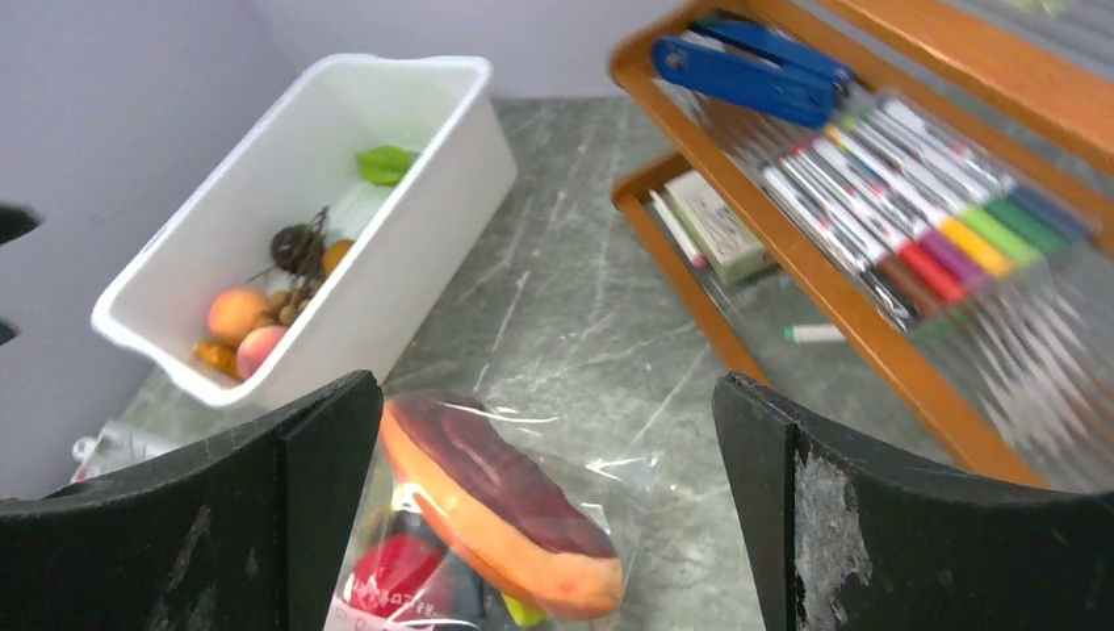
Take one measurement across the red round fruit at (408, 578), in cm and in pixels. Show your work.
Real span ≈ 7.2 cm
Edge pixels: (348, 578), (453, 578)
Apparent span = 453 - 348 = 105 px
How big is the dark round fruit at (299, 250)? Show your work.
Real span ≈ 6.6 cm
Edge pixels: (271, 250), (323, 250)
Apparent span = 323 - 271 = 52 px
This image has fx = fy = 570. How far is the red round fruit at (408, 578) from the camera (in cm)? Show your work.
Depth = focal length * real span / apparent span = 570 * 7.2 / 105 = 39.1 cm
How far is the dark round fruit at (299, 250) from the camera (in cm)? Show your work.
Depth = focal length * real span / apparent span = 570 * 6.6 / 52 = 72.3 cm
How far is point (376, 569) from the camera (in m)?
0.376
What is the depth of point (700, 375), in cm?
48.5
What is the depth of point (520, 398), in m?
0.535
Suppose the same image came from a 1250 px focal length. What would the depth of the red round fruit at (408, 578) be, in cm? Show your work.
Depth = focal length * real span / apparent span = 1250 * 7.2 / 105 = 85.7 cm
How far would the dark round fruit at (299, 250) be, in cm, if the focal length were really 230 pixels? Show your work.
Depth = focal length * real span / apparent span = 230 * 6.6 / 52 = 29.2 cm
